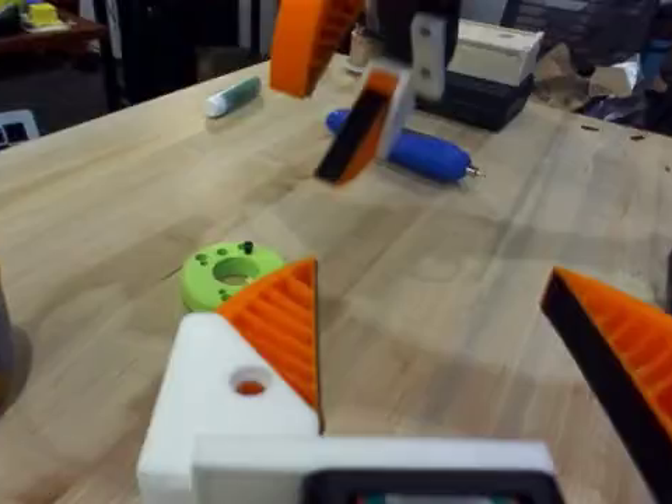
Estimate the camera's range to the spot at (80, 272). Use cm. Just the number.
42.5
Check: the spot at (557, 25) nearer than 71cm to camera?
no
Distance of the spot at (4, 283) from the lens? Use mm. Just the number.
404
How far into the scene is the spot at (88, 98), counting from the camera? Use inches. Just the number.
118.3
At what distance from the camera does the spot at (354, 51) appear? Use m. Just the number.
0.965
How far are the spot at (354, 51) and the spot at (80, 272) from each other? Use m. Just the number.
0.715
